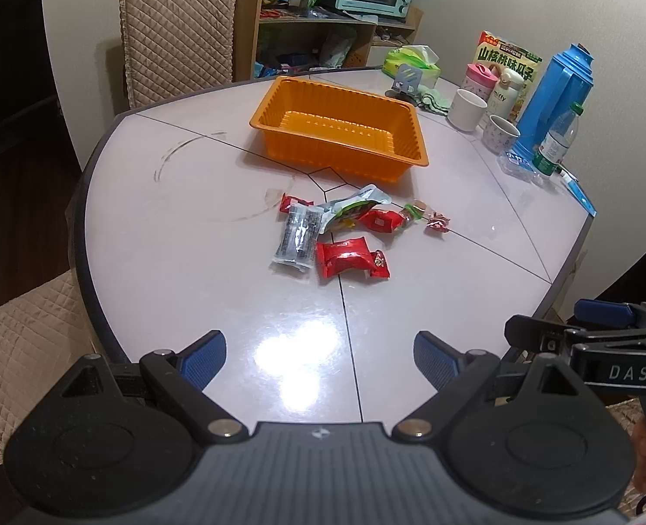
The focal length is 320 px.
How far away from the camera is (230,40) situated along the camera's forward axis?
39.54 inches

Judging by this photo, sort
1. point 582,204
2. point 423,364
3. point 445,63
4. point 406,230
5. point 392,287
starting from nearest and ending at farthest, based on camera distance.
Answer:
1. point 423,364
2. point 392,287
3. point 406,230
4. point 582,204
5. point 445,63

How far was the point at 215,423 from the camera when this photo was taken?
0.061 m

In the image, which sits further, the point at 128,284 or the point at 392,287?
the point at 392,287

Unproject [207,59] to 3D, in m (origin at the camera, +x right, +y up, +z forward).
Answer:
(-0.448, 0.781, 1.015)

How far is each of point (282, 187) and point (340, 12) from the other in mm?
1162

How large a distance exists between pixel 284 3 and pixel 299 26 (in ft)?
1.112

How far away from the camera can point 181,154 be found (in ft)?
1.550

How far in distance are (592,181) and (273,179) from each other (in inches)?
50.08

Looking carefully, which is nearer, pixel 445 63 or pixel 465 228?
pixel 465 228

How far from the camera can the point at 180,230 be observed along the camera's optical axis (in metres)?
0.388

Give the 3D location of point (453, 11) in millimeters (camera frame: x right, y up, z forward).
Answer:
(621, 1179, 1088)

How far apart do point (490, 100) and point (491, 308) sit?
60.1cm

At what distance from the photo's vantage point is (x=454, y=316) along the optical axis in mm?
389

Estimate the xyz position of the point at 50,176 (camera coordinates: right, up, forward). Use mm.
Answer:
(-1493, 463, 1253)

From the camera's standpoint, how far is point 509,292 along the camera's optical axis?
1.412 ft

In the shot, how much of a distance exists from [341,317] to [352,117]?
1.382 feet

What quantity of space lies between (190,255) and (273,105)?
0.302m

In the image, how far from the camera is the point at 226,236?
39.7 cm

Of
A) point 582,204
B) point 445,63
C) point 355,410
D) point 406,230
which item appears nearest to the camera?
point 355,410

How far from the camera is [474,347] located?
36.7 cm

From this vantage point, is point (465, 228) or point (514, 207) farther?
point (514, 207)

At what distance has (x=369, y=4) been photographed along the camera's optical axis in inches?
44.29
